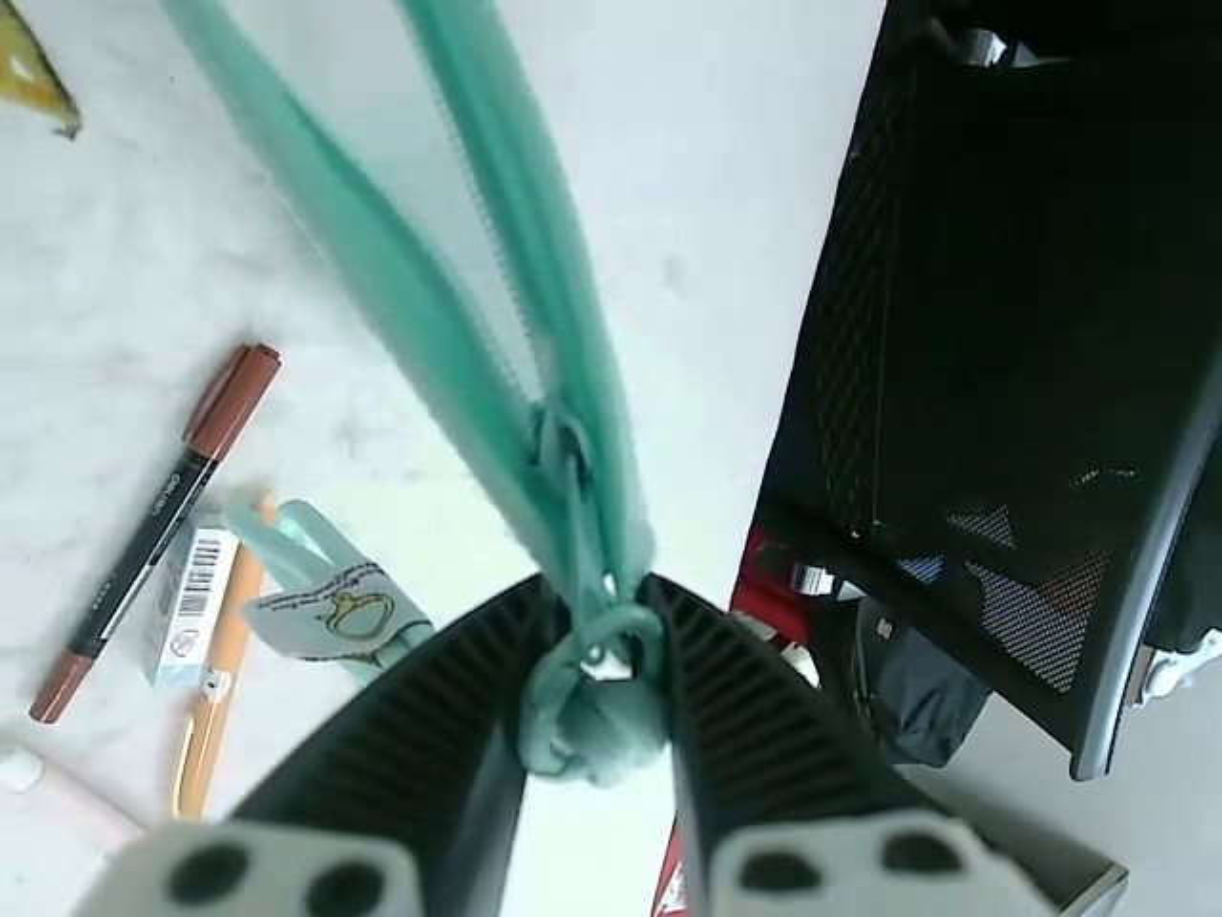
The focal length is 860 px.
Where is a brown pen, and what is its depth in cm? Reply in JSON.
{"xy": [163, 509], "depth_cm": 28.4}
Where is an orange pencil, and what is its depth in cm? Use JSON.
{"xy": [209, 707], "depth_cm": 31.9}
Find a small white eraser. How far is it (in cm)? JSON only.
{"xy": [193, 604], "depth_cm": 29.4}
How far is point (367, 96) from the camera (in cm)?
28.4
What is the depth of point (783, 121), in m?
0.413
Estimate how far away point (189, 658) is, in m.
0.301
